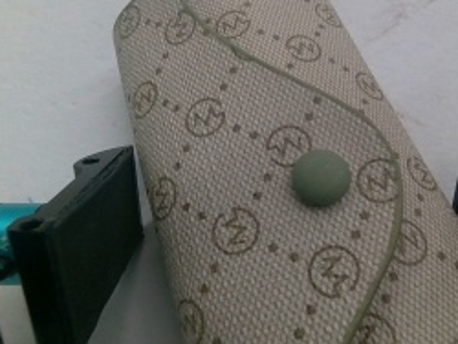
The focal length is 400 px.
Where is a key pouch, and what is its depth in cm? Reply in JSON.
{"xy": [303, 191], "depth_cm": 6.8}
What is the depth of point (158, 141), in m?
0.082
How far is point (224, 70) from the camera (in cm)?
8.2
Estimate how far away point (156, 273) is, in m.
0.096
